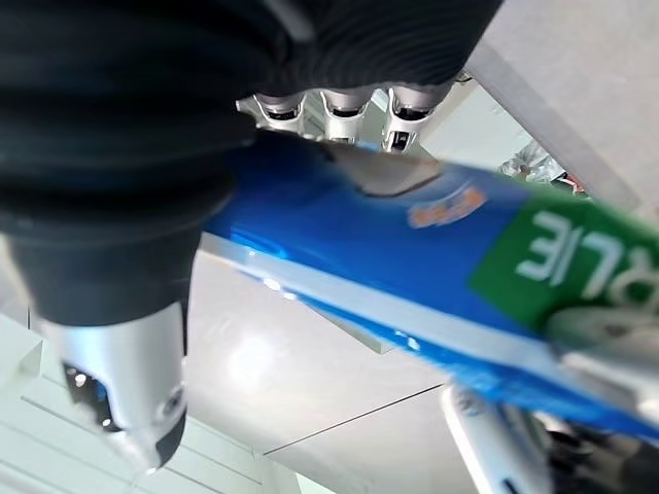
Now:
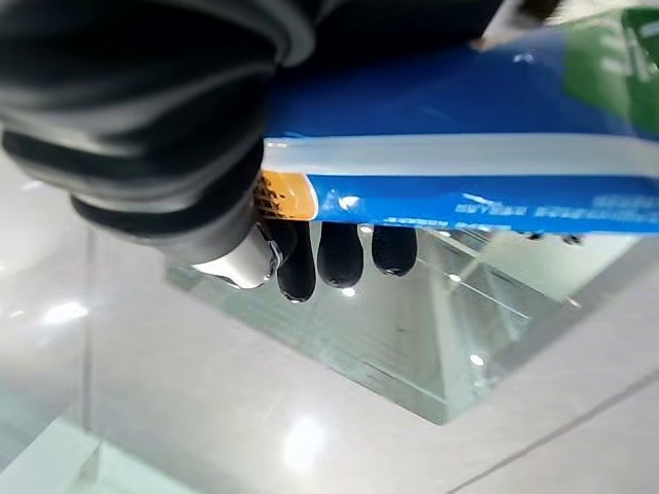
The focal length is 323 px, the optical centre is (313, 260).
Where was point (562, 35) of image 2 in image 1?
moved
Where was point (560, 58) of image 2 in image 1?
moved
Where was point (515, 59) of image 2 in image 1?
moved
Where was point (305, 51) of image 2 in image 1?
moved
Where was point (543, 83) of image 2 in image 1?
moved
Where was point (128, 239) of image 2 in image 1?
moved
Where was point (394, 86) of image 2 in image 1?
moved
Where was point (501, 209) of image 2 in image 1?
moved
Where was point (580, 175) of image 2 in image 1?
moved
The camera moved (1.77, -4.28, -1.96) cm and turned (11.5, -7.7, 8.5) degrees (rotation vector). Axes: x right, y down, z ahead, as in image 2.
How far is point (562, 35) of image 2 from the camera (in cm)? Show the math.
In image 1: it moved, so can't triangulate
Depth ~ 6.2 cm
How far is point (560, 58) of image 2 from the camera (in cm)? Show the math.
In image 1: it moved, so can't triangulate
Depth ~ 6.2 cm
